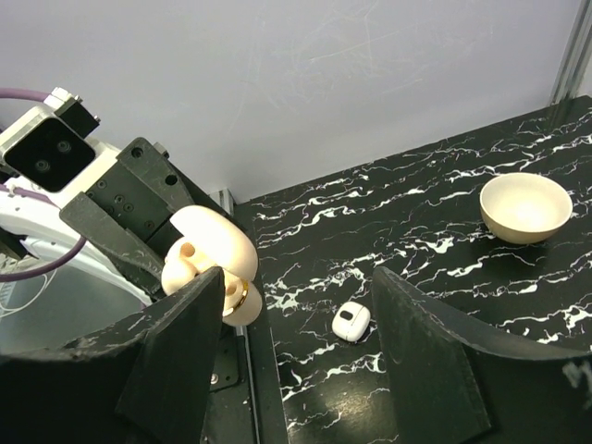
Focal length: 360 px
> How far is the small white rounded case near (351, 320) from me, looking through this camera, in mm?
497 mm
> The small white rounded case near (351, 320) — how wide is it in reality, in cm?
4.6 cm
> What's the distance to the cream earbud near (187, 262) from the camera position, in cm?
16.8 cm
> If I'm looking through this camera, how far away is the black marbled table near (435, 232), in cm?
58.5 cm
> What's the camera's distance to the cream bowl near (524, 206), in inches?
21.4 in
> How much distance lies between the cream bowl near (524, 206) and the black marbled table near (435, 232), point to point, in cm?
13.4 cm
